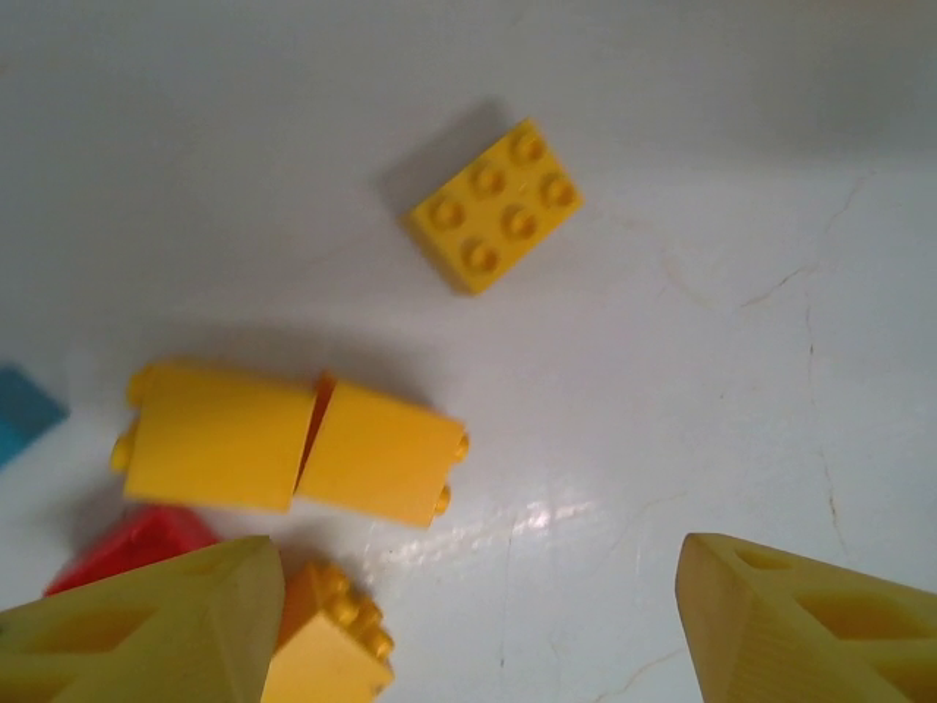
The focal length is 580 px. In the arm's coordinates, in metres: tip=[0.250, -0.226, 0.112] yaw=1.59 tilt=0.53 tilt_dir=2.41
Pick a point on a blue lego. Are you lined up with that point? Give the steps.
Blue lego: pixel (31, 413)
Spot straight below the gripper: (385, 465)
Gap right in the picture ≈ -0.084 m
Gap up in the picture ≈ 0.019 m
Picture right, in the arm's axes = (cos(yaw), sin(yaw)) = (cos(1.59), sin(1.59)) = (-0.019, 1.000)
Picture up, in the arm's axes = (-sin(yaw), cos(yaw)) = (-1.000, -0.019)
Move = gap right × picture right + gap up × picture up = -0.084 × (-0.019, 1.000) + 0.019 × (-1.000, -0.019) = (-0.017, -0.084) m
New position = tip + move = (0.250, -0.226) + (-0.017, -0.084) = (0.233, -0.310) m
Distance to move = √((-0.017)² + (-0.084)²) = 0.086 m
Lined up (within 0.02 m)? 0.086 ≥ 0.02, so no
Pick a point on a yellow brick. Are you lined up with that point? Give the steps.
Yellow brick: pixel (499, 208)
Spot straight below the gripper: (385, 465)
Gap right in the picture ≈ 0.039 m
Gap up in the picture ≈ 0.072 m
Picture right, in the arm's axes = (cos(yaw), sin(yaw)) = (cos(1.59), sin(1.59)) = (-0.019, 1.000)
Picture up, in the arm's axes = (-sin(yaw), cos(yaw)) = (-1.000, -0.019)
Move = gap right × picture right + gap up × picture up = 0.039 × (-0.019, 1.000) + 0.072 × (-1.000, -0.019) = (-0.073, 0.038) m
New position = tip + move = (0.250, -0.226) + (-0.073, 0.038) = (0.177, -0.188) m
Distance to move = √((-0.073)² + 0.038²) = 0.082 m
Lined up (within 0.02 m)? 0.082 ≥ 0.02, so no
